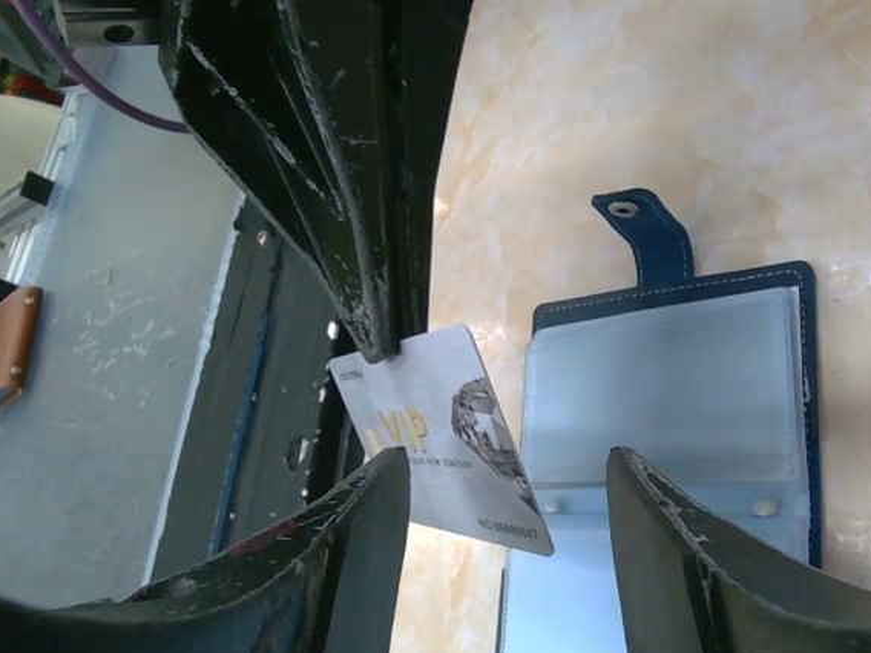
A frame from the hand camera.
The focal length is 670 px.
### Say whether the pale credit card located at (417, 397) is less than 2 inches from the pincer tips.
yep

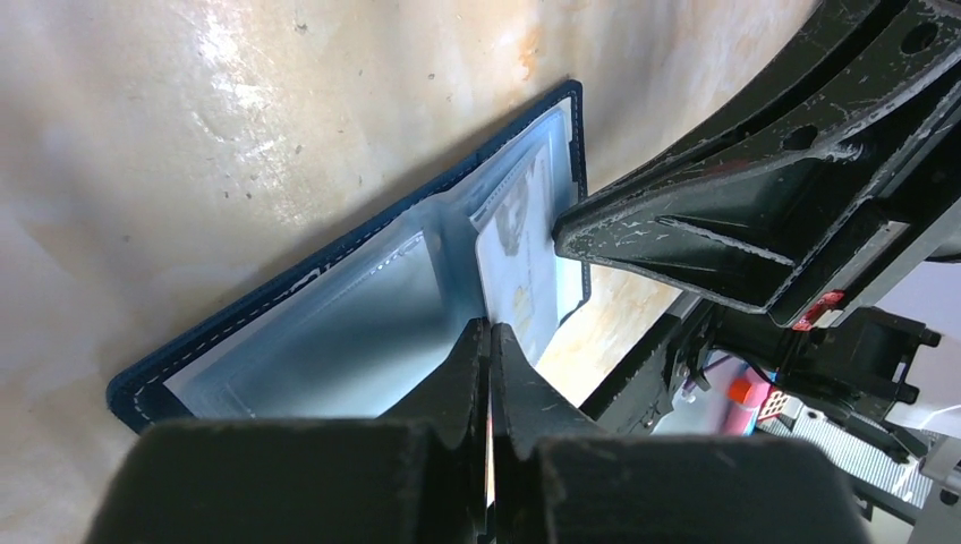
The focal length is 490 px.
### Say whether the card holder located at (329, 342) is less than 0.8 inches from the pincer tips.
nope

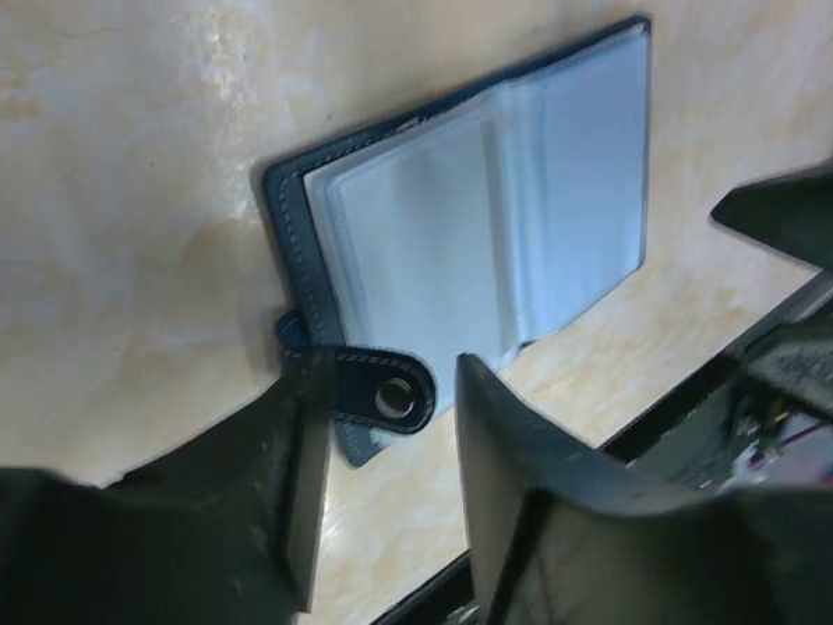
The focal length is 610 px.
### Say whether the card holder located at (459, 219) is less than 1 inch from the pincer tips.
nope

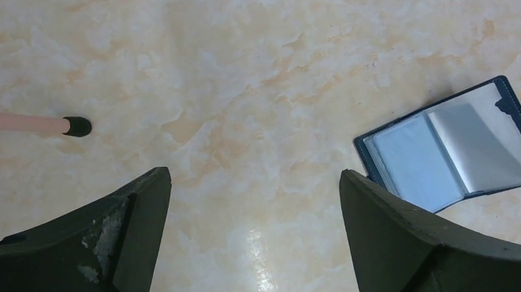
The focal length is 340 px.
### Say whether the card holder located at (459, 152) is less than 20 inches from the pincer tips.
yep

